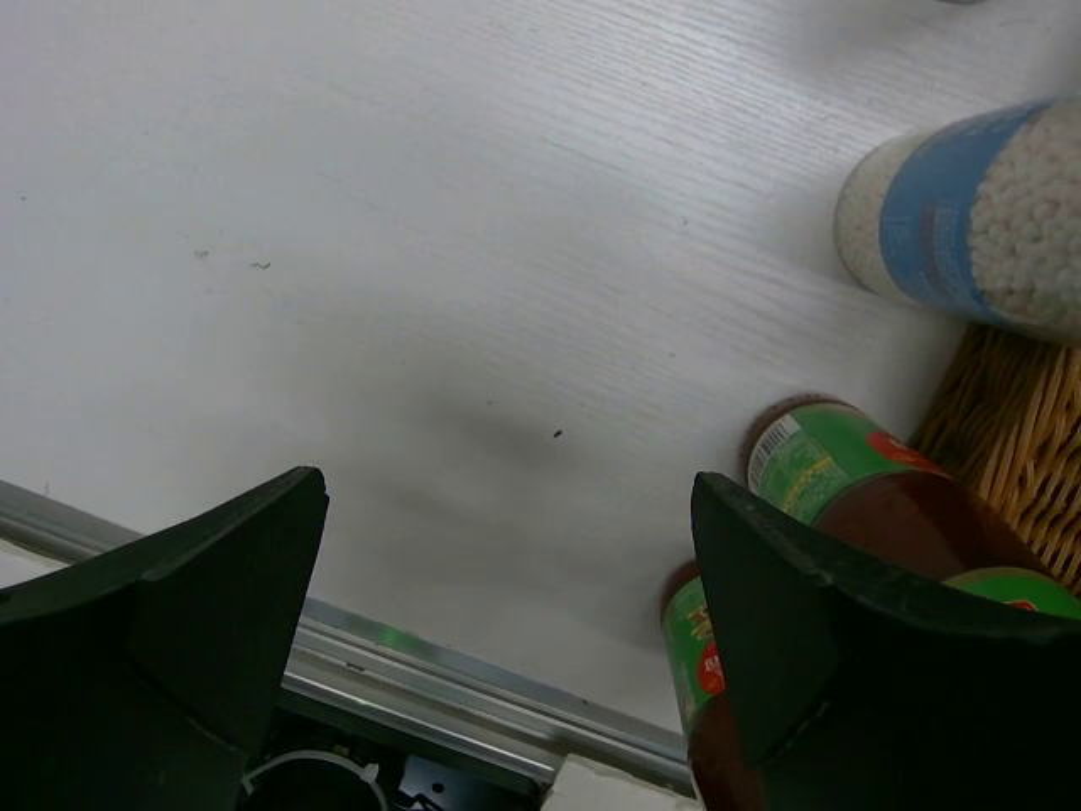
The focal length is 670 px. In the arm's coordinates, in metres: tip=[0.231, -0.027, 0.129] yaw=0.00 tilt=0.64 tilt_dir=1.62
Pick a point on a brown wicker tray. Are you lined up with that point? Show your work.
Brown wicker tray: pixel (1000, 426)
Going straight down, the gripper lands at: (528, 379)
Gap right in the image ≈ 0.154 m
Gap up in the image ≈ -0.003 m
Image right, in the arm's axes = (cos(yaw), sin(yaw)) = (cos(0.00), sin(0.00)) = (1.000, 0.000)
Image up, in the arm's axes = (-sin(yaw), cos(yaw)) = (0.000, 1.000)
Move = gap right × image right + gap up × image up = 0.154 × (1.000, 0.000) + (-0.003) × (0.000, 1.000) = (0.154, -0.003) m
Target = tip + move = (0.231, -0.027) + (0.154, -0.003) = (0.385, -0.030) m
Distance to move = √(0.154² + (-0.003)²) = 0.154 m
Lined up (within 0.02 m)? 0.154 ≥ 0.02, so no
